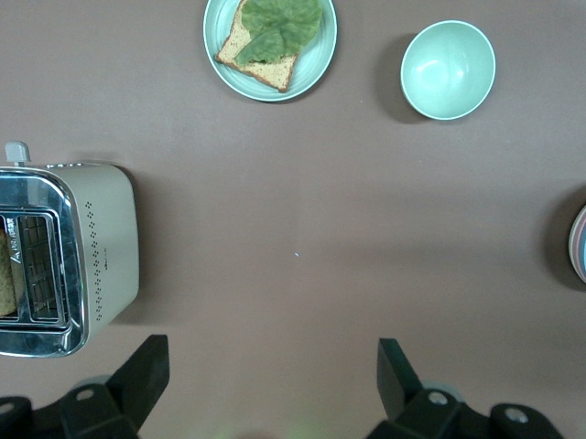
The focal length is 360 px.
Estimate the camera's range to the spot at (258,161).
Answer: The range from the camera to the spot at (258,161) is 58.4 centimeters.
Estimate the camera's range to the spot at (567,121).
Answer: The range from the camera to the spot at (567,121) is 56.4 centimeters.
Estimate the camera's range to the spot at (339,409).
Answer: The range from the camera to the spot at (339,409) is 67.1 centimeters.
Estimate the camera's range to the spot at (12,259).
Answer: The range from the camera to the spot at (12,259) is 43.8 centimeters.
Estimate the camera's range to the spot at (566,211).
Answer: The range from the camera to the spot at (566,211) is 59.2 centimeters.
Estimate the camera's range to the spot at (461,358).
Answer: The range from the camera to the spot at (461,358) is 64.7 centimeters.
